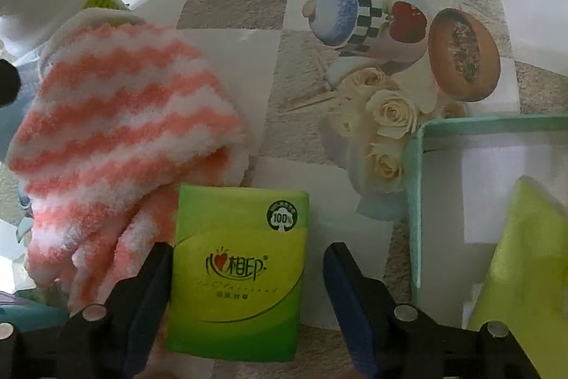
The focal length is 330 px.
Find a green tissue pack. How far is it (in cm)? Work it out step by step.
Position in the image: (239, 240)
Endpoints: (173, 267), (302, 279)
Apparent span = √((302 − 173)² + (279 − 267)²) = 130 px
Physical span ≈ 4.3 cm
Distance = focal length × physical span / apparent span = 330 × 4.3 / 130 = 10.9 cm
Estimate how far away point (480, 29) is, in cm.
12.5
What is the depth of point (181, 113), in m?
0.118
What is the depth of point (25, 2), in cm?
10.3
